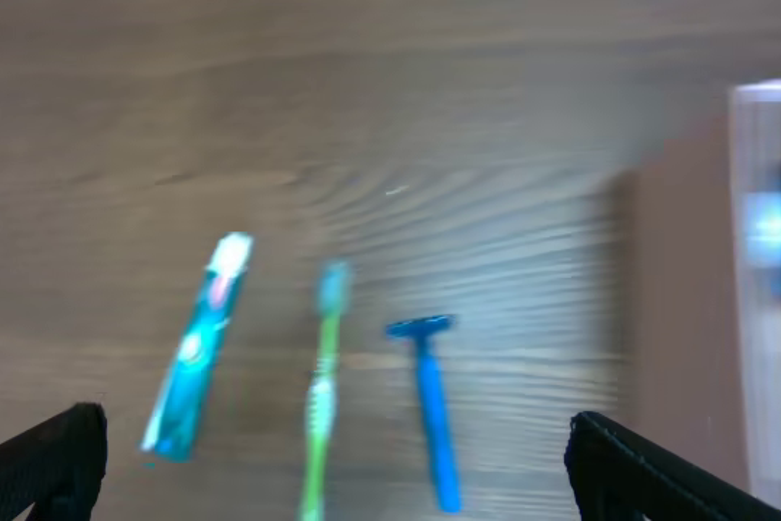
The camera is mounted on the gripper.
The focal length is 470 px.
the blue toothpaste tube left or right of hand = Left.
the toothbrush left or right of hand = Left.
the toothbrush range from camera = 30.4 cm.
